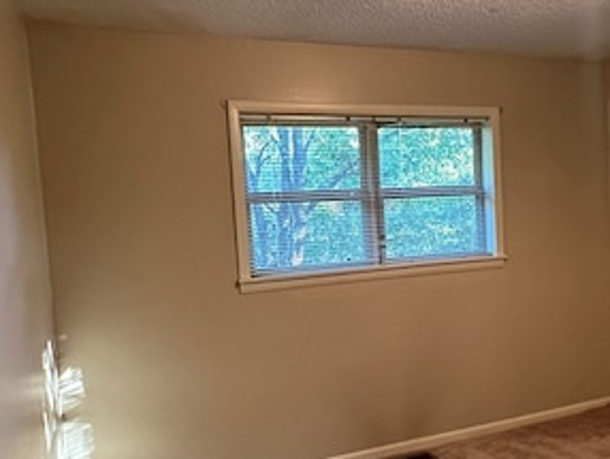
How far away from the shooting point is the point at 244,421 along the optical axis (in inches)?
131

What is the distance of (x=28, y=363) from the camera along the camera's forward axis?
2.20 meters

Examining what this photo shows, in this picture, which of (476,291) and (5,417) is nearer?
(5,417)

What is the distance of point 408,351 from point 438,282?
434 mm

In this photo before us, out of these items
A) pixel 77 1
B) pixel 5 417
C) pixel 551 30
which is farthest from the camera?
pixel 551 30

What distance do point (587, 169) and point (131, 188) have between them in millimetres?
2746

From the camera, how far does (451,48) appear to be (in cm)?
361

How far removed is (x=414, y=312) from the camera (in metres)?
3.62

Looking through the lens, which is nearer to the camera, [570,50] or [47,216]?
[47,216]

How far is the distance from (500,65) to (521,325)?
159 cm

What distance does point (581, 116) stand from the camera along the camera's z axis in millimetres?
3942

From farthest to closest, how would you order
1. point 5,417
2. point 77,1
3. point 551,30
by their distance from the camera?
point 551,30, point 77,1, point 5,417

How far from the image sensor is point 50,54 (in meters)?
3.08

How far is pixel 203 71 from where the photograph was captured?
3274 mm

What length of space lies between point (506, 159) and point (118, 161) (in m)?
2.18

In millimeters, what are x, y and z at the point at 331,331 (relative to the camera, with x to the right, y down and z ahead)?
(160, 564, 3463)

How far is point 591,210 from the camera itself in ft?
13.0

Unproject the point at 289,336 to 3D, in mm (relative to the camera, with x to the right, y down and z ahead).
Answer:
(-68, 573, 3403)

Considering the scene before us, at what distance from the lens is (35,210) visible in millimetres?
2802

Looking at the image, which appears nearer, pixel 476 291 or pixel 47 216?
pixel 47 216

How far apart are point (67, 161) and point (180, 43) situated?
0.77m

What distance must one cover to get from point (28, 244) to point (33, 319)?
29 cm

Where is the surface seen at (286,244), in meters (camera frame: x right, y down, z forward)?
(-0.08, 0.09, 3.46)
